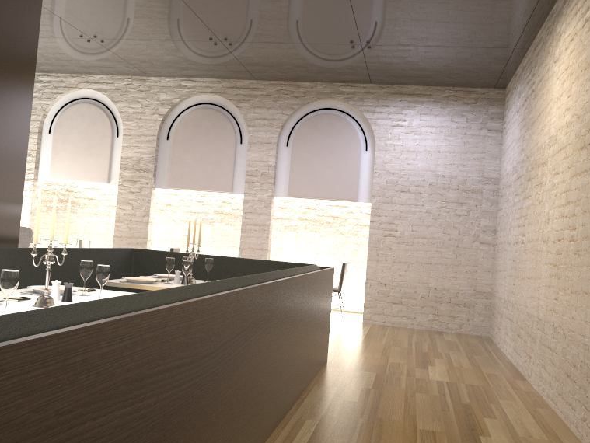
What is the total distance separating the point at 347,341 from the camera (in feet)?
29.0

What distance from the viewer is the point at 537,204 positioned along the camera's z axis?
7.32 meters

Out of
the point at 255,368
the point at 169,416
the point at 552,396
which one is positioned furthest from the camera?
the point at 552,396

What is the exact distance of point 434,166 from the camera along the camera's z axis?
36.1ft

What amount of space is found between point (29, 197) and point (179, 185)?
110 inches

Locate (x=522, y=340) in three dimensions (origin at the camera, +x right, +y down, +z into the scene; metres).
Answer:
(2.49, 1.30, 7.66)

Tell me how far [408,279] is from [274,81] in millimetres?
3931

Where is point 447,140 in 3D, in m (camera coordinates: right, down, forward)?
(2.41, -1.29, 10.98)

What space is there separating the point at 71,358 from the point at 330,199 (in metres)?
9.78

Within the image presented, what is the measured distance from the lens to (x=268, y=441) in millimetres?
4230

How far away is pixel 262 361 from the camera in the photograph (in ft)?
12.9

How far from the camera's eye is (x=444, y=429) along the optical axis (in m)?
4.91

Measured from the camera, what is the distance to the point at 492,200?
10827 mm

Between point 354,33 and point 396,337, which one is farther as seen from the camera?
point 396,337

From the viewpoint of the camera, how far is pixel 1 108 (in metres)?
5.64

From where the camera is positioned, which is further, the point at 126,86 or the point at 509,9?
the point at 126,86

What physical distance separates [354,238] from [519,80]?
4413 millimetres

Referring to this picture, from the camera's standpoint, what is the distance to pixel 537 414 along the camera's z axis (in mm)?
5644

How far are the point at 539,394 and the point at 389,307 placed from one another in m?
4.60

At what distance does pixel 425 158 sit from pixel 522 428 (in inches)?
253

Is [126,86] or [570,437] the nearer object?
[570,437]

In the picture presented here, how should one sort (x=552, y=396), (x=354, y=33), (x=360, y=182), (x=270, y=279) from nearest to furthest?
(x=270, y=279), (x=552, y=396), (x=354, y=33), (x=360, y=182)

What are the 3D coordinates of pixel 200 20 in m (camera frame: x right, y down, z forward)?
(-1.17, -2.50, 8.48)
